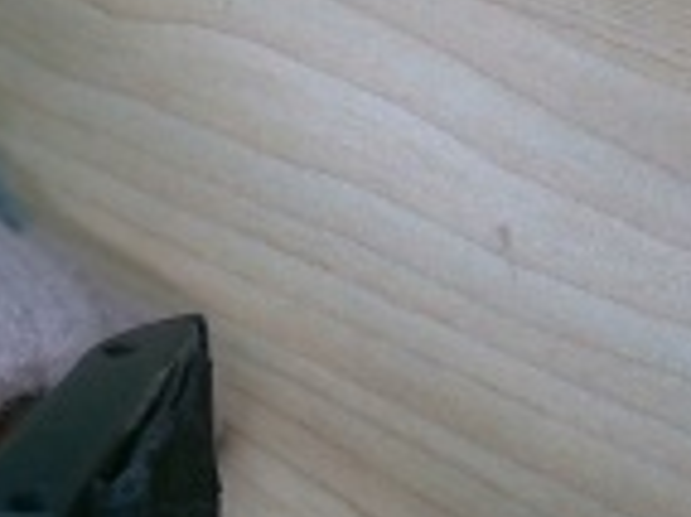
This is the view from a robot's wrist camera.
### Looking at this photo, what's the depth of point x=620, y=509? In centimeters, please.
13.9 centimeters

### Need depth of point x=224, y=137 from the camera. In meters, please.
0.189 meters

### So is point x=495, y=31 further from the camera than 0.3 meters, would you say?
No

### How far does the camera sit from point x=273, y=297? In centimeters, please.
17.1 centimeters

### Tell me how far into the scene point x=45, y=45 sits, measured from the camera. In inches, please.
8.4 inches

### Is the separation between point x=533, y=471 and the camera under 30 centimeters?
Yes

